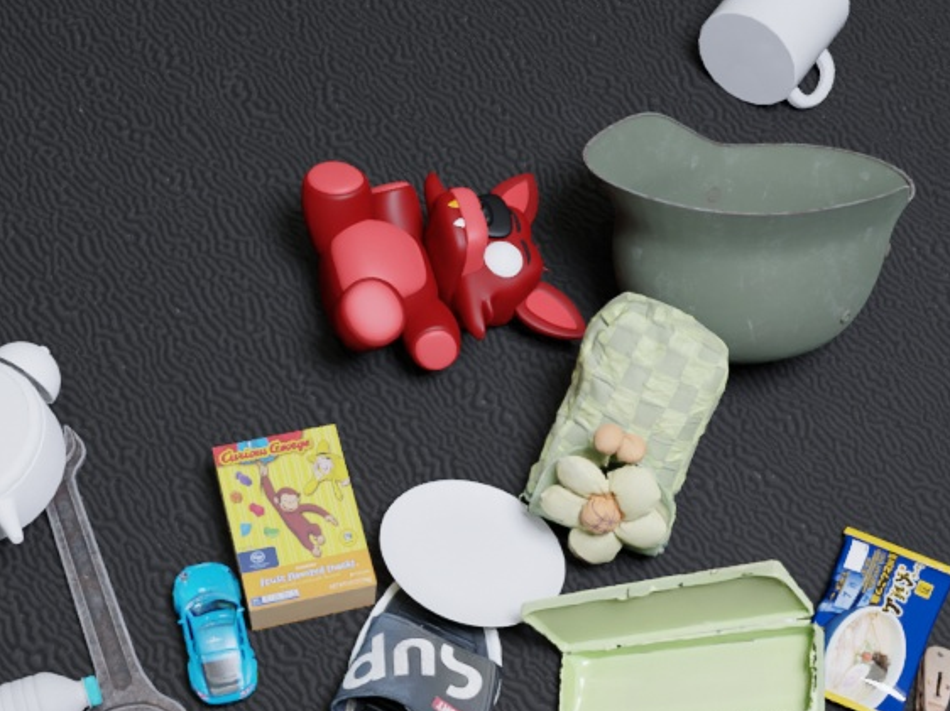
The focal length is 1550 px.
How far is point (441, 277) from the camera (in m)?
1.10
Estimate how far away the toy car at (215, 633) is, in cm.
106.9
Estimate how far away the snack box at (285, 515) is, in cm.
109.9
